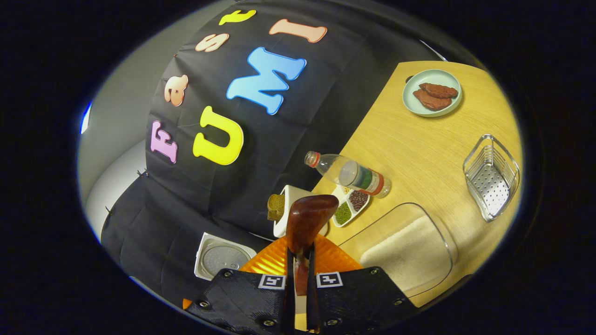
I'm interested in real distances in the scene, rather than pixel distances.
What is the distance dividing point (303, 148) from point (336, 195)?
0.32 metres

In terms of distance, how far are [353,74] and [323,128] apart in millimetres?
334

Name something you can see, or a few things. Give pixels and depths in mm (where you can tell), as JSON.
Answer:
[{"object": "wooden spoon", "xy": [307, 222], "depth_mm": 87}, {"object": "white toaster", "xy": [287, 211]}, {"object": "bottle", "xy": [350, 174], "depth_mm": 299}]

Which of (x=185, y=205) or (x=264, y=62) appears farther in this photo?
(x=185, y=205)

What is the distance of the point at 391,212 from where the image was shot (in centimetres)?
29.9

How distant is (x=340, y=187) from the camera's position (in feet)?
1.79

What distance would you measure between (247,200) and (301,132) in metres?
0.57

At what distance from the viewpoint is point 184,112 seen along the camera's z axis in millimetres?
617

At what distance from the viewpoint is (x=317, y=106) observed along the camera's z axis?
0.61m

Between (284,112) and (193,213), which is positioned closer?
(284,112)

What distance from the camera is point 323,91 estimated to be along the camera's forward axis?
1.854ft

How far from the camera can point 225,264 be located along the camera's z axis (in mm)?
413

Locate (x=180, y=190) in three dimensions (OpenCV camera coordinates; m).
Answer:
(-0.825, 0.155, 0.789)

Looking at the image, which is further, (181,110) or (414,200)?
(181,110)

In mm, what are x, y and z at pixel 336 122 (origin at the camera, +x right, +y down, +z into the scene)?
(173, -251, 641)

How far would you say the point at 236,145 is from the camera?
72.4 cm

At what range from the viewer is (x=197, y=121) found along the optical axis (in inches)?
25.55

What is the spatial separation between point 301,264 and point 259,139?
0.69 meters
